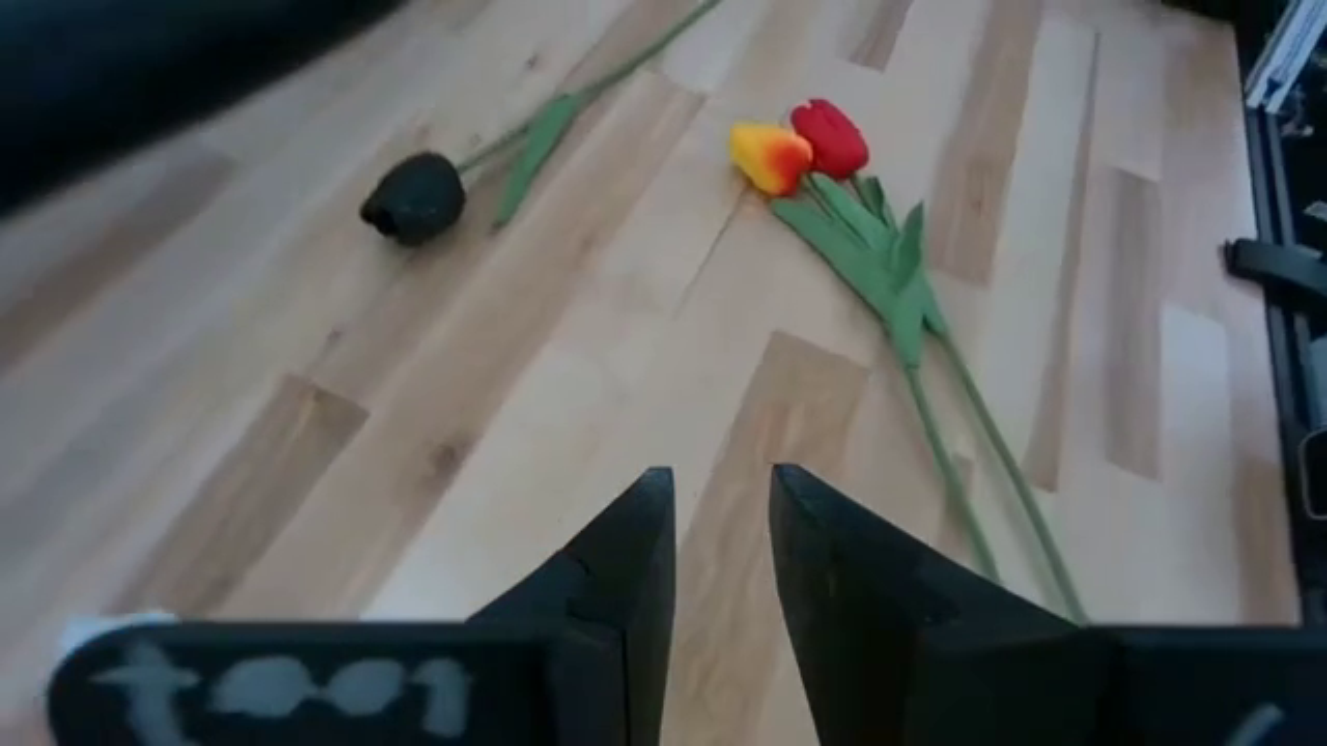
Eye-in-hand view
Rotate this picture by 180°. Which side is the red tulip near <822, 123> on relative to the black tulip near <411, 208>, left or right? left
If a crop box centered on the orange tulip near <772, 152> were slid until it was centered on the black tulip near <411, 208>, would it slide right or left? left
